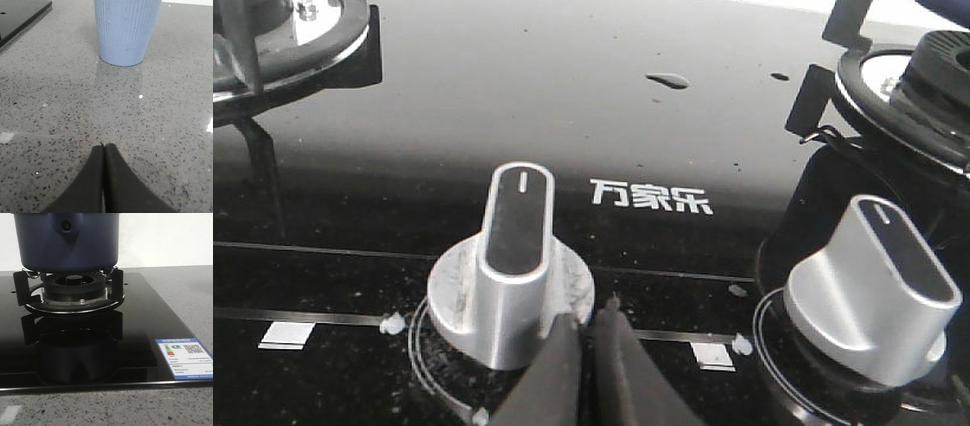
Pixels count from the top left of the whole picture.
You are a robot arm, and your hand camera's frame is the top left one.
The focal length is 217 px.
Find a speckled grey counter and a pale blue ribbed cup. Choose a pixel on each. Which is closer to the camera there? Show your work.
Speckled grey counter: pixel (51, 110), depth ≈ 18.7 cm
Pale blue ribbed cup: pixel (126, 29), depth ≈ 22.3 cm
Compare the depths: 18.7 < 22.3
Closer: speckled grey counter
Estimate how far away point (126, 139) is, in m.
0.166
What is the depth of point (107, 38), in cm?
24.0
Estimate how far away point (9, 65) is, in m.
0.243
